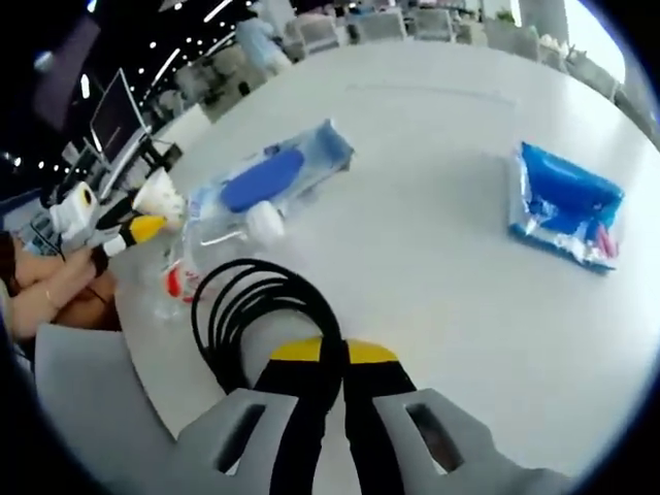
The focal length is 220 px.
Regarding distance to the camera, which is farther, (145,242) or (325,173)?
(145,242)

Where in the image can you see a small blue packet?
(564, 207)

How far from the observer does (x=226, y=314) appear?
144 mm

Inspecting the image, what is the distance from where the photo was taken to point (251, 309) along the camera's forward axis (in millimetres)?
147

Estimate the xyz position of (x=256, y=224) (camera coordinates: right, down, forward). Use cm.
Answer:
(-5.6, -1.4, 15.2)

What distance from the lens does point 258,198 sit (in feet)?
0.69

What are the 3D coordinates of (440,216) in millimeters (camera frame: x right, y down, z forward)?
(79, -21, 149)

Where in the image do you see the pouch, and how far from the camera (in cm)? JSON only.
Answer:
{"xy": [273, 175], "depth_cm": 22.2}

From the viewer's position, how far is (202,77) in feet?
10.37

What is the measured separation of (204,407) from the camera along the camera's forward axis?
12.3 centimetres

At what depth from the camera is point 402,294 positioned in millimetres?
131

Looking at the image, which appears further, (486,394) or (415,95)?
(415,95)

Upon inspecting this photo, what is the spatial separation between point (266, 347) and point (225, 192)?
0.19 meters

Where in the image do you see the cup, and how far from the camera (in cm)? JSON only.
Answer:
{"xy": [160, 190], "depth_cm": 20.8}

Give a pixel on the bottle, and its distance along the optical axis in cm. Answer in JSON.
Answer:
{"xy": [207, 242], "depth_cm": 14.7}

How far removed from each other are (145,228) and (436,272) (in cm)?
31.5

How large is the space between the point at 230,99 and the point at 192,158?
4.93 m

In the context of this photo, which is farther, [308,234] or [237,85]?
[237,85]

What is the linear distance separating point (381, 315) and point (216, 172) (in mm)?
328

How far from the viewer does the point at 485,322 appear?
0.339 feet

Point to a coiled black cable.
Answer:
(264, 309)

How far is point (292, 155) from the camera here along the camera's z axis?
0.771 feet
